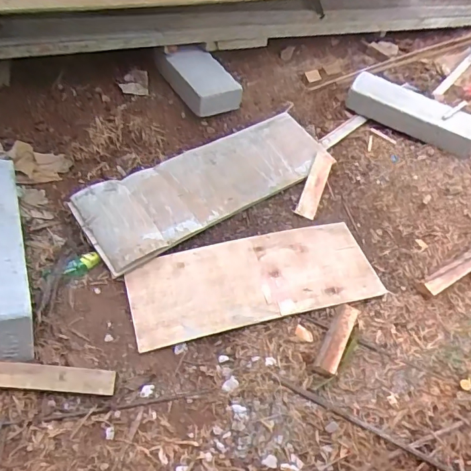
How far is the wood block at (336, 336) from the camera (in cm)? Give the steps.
Edges: (350, 305), (322, 374)
Real size ≈ 20.3 cm
Size in pixels = √((350 - 322)² + (374 - 305)²) = 74 px
Focal length ≈ 460 px
Distance = focal length · real size / size in pixels = 460 · 20.3 / 74 = 126.2 cm
